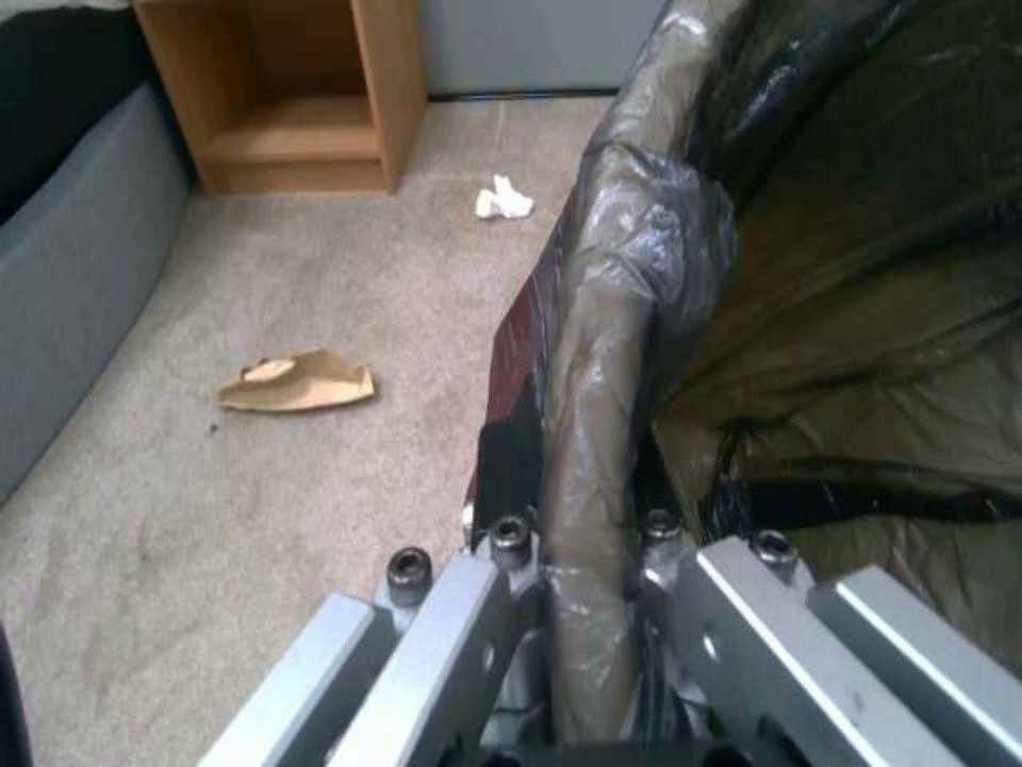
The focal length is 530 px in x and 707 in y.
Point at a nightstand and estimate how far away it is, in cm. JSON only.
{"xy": [287, 96], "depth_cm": 106.9}
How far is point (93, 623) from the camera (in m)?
0.55
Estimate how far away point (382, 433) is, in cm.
66.6
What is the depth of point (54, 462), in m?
0.67
